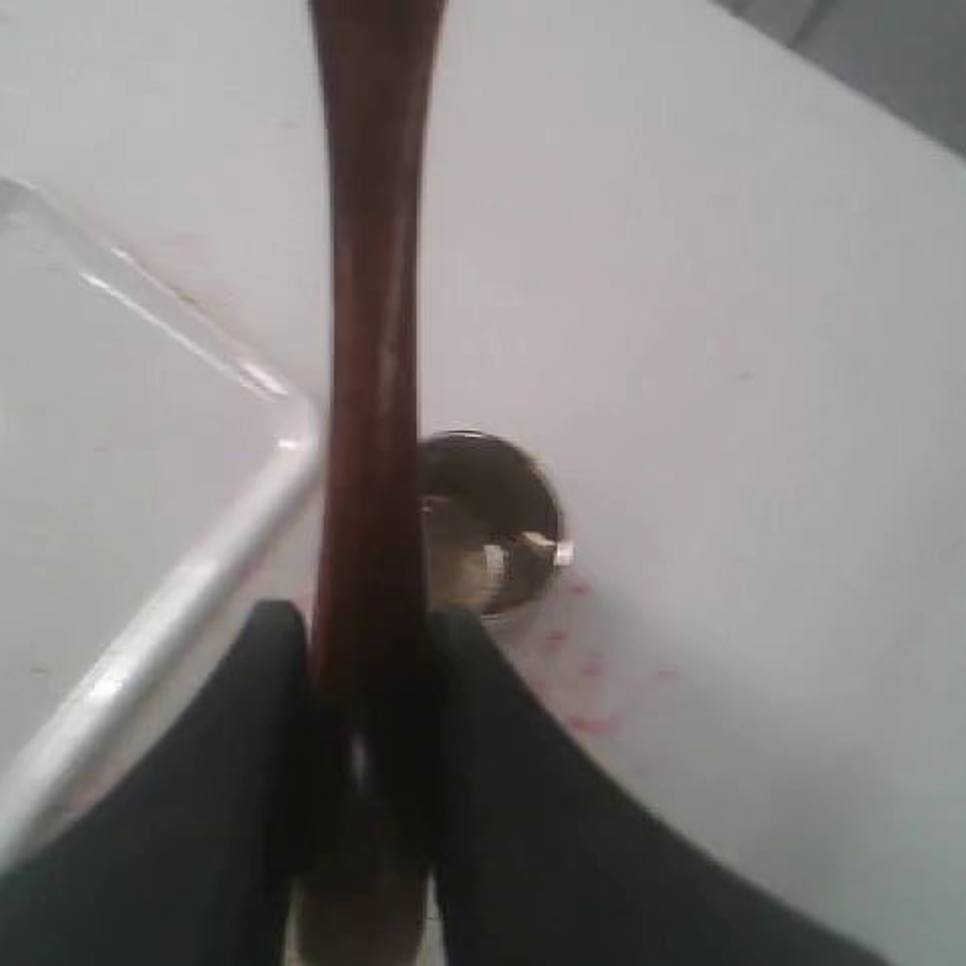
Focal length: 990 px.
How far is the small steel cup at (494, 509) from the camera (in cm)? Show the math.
Real size ≈ 6.4 cm
Opposite edges: (489, 435), (503, 615)
Apparent size = sqrt((503 - 489)^2 + (615 - 435)^2) = 181 px
Depth = focal length * real size / apparent size = 990 * 6.4 / 181 = 35.0 cm
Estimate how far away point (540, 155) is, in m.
0.501
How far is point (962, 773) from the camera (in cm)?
40.9
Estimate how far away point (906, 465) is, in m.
0.462
